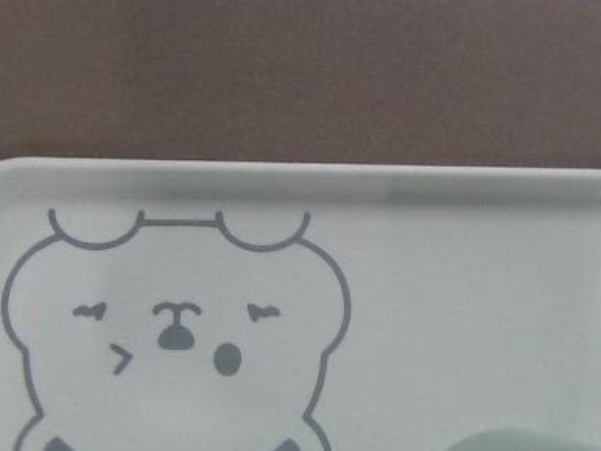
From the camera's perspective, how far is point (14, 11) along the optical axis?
8.88 inches

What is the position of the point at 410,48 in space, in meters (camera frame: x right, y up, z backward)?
(0.034, 0.055, -0.222)

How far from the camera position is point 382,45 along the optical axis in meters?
0.222

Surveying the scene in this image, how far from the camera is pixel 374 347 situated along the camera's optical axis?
0.218 meters

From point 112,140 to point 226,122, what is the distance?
35mm

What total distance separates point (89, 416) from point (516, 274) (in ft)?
0.442

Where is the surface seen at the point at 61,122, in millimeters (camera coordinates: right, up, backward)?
(-73, 32, -224)

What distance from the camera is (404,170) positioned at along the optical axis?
217 millimetres

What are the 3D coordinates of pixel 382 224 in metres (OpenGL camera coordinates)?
(0.025, 0.000, -0.219)

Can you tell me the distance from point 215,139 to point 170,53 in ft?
0.099

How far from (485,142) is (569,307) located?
57 mm

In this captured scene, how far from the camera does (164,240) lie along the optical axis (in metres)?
0.220

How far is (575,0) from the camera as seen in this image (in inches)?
8.69

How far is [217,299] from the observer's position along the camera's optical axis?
0.719ft

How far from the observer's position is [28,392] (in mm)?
219

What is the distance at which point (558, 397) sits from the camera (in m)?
0.216

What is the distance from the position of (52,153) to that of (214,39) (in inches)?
2.38

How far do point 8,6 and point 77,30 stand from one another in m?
0.022
